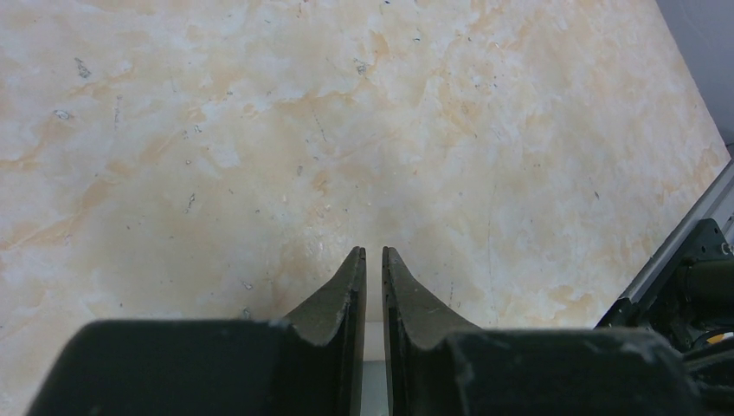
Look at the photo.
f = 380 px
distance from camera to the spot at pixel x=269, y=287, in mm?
201 mm.
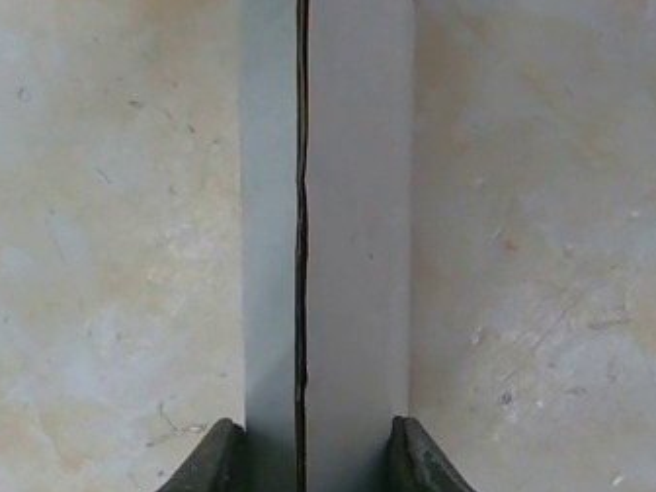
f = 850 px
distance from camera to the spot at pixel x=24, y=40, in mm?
211 mm.
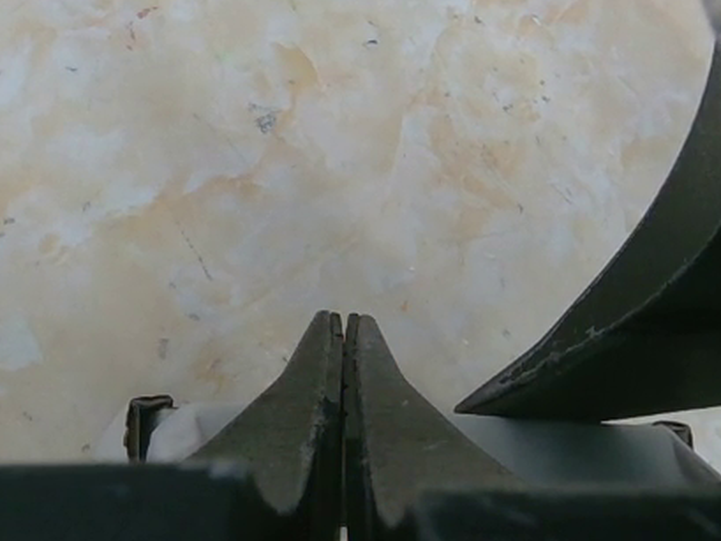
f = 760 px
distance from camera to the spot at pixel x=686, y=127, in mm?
339 mm.
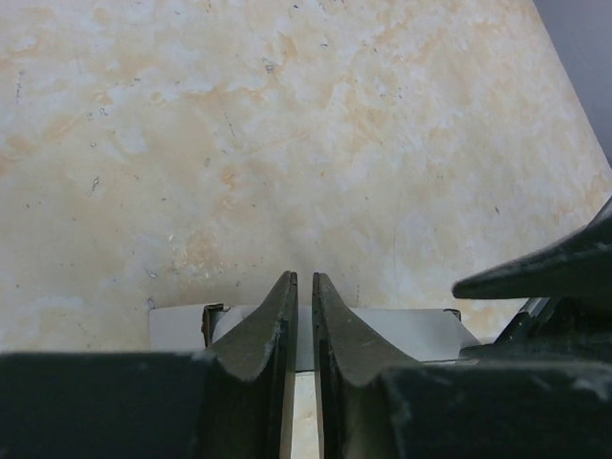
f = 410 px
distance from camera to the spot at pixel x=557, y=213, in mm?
443 mm.
